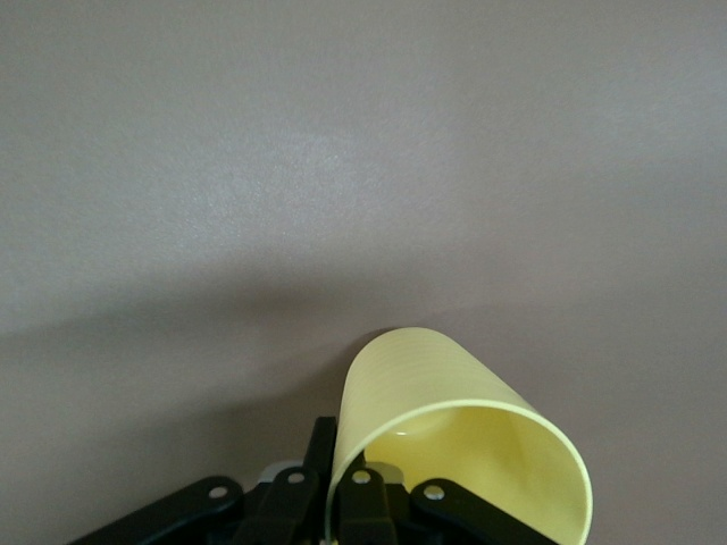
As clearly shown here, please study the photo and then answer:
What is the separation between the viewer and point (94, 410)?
178 mm

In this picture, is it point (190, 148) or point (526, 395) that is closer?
point (190, 148)

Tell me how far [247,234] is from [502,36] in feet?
0.47

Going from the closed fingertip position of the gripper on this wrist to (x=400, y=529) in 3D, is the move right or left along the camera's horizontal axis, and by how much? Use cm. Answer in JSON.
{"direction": "right", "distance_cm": 1.8}

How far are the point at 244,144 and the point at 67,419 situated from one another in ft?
0.43

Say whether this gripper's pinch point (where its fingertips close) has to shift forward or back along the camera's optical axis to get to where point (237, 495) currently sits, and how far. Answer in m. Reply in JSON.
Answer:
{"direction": "back", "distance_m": 0.055}

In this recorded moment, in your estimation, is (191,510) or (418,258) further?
(418,258)

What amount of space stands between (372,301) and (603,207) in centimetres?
12.3

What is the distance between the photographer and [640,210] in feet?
0.71

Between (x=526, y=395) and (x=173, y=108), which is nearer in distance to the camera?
(x=173, y=108)

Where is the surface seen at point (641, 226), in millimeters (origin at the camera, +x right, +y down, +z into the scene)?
(137, -25, 218)

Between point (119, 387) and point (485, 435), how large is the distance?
0.15m

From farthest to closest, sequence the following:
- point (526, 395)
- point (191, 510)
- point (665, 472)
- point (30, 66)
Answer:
point (665, 472) → point (526, 395) → point (30, 66) → point (191, 510)

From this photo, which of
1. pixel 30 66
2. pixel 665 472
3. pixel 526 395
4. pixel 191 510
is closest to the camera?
pixel 191 510

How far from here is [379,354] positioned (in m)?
0.17

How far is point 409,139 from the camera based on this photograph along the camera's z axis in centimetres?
19.1

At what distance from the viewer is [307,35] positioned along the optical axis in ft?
0.59

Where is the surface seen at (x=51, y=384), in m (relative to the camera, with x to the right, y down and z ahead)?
(-0.126, 0.043, 0.174)

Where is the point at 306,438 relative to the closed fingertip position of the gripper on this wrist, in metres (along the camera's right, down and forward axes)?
(-0.017, 0.010, 0.032)

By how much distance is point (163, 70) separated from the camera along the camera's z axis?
170 millimetres

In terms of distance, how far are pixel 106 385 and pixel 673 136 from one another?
0.28 metres

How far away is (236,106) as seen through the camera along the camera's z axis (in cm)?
17.7

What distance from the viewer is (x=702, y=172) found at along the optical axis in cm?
22.2

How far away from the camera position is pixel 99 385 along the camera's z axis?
0.582ft

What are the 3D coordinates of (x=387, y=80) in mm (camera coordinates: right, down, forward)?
(9, -84, 187)

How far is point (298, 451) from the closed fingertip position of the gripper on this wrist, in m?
0.04

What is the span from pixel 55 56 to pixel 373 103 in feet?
0.40
